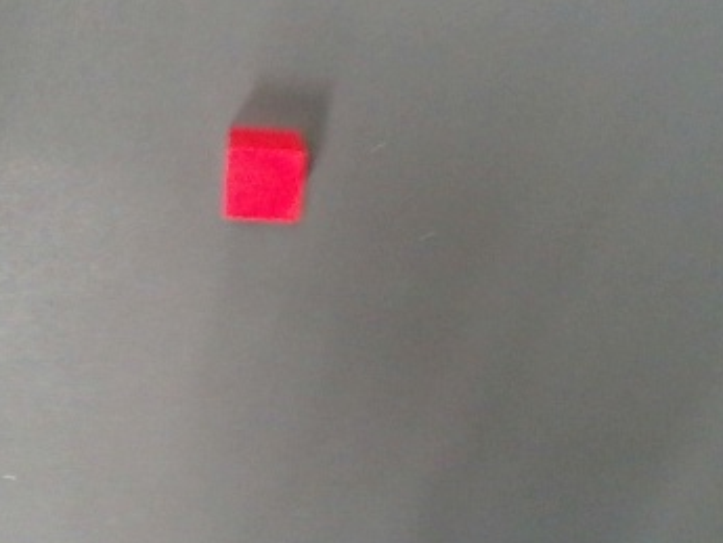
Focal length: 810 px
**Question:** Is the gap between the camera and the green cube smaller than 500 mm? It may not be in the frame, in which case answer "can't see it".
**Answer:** can't see it

